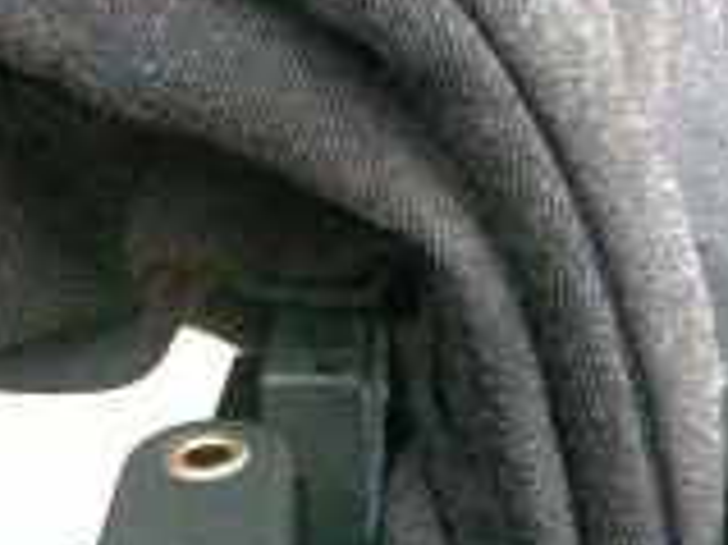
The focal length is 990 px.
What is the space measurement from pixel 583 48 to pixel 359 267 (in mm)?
26

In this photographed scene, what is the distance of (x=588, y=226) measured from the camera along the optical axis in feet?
0.227

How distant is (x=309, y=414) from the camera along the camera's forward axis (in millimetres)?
77

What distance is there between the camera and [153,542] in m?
0.063

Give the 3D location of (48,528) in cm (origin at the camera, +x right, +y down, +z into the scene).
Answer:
(-7.7, 6.3, 24.6)

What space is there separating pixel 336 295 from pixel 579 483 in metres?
0.026

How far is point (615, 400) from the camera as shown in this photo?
2.71 inches

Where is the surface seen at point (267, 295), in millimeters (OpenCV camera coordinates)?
(-8, 2, 87)

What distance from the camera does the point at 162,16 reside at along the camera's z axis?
0.232 feet

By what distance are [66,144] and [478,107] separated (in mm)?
41

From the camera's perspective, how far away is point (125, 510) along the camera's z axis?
0.217 ft

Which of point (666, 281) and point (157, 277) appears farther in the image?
point (157, 277)

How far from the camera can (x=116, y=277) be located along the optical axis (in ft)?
0.313

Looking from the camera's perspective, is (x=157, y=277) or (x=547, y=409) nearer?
(x=547, y=409)

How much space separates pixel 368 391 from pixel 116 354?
3.5 centimetres

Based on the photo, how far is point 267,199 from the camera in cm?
8.4

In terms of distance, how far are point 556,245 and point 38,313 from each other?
0.052 metres

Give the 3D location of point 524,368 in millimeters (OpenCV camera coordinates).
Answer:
(11, 7, 70)

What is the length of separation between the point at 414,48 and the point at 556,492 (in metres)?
0.033

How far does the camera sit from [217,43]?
0.071 m
